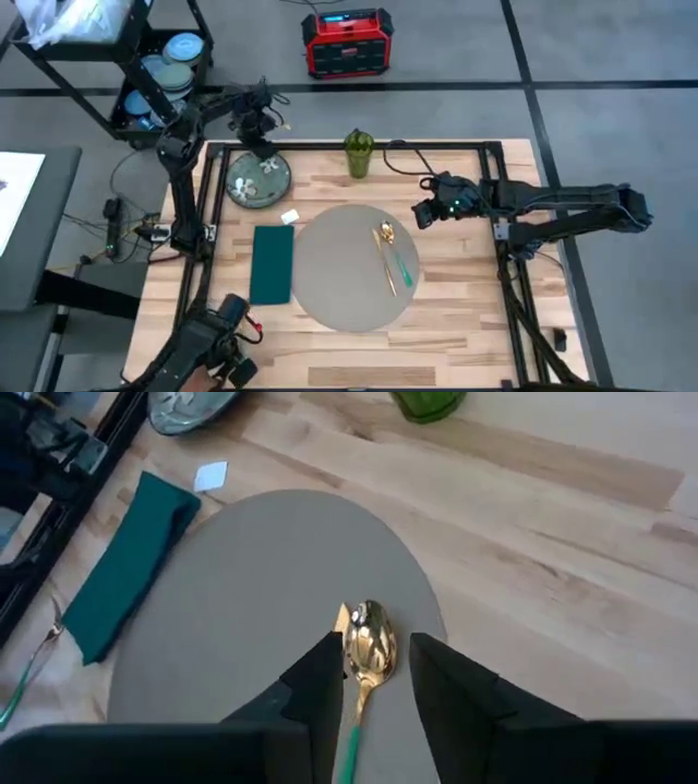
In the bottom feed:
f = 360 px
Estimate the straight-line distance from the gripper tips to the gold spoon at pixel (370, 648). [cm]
Around 14.8 centimeters to the gold spoon at pixel (370, 648).
